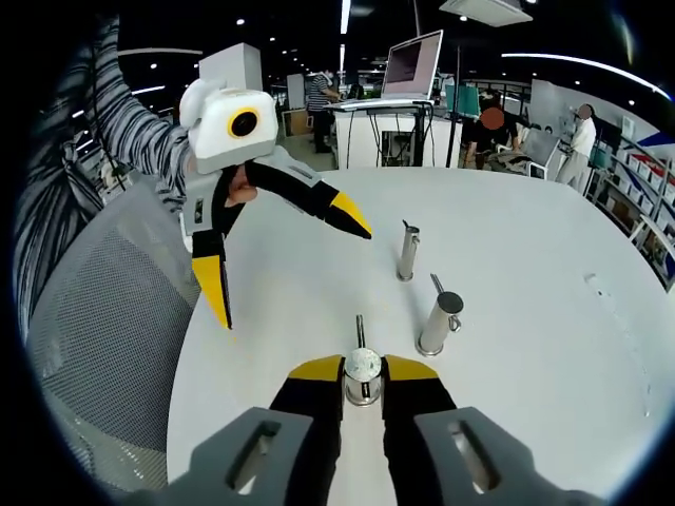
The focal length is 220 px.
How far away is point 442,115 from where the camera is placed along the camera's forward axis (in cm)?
172.1

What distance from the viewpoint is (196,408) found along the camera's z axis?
128mm

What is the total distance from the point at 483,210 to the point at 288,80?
5.200 meters

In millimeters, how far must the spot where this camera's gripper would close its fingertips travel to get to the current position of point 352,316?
83

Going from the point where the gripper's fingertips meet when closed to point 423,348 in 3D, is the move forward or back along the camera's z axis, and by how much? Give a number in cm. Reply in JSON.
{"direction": "forward", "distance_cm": 4.8}

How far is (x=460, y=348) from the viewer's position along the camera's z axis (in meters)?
0.174

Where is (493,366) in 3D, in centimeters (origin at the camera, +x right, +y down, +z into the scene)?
(12.8, 9.8, 15.5)

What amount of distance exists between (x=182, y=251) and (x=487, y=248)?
1.489ft

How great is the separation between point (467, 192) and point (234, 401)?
20.42 inches

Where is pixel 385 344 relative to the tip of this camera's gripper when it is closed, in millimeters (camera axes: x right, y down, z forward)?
(26, 14, 59)

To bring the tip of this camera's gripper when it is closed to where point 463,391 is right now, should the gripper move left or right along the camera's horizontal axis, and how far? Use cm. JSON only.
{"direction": "right", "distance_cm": 8.8}

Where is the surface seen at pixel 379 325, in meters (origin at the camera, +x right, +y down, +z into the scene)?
(0.026, 0.062, 0.200)

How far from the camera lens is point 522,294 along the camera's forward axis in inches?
8.31

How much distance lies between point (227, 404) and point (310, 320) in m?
0.115

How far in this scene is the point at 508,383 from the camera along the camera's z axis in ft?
0.454

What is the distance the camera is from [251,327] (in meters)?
0.199

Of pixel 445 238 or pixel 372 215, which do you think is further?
pixel 372 215

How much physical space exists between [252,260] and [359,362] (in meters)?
0.217

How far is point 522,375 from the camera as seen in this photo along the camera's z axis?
14.0 cm

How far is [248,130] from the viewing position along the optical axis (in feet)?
0.465

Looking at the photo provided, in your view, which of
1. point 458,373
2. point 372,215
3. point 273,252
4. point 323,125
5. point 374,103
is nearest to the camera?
point 458,373

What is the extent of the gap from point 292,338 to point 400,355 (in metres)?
0.098

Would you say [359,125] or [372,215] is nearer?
[372,215]

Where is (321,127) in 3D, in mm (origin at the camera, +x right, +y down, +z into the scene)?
(-517, -2245, 3330)

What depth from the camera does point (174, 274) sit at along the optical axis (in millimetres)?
246

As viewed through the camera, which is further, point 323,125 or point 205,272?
point 323,125

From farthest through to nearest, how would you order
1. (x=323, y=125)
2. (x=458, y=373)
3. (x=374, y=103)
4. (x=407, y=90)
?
(x=323, y=125) → (x=407, y=90) → (x=374, y=103) → (x=458, y=373)
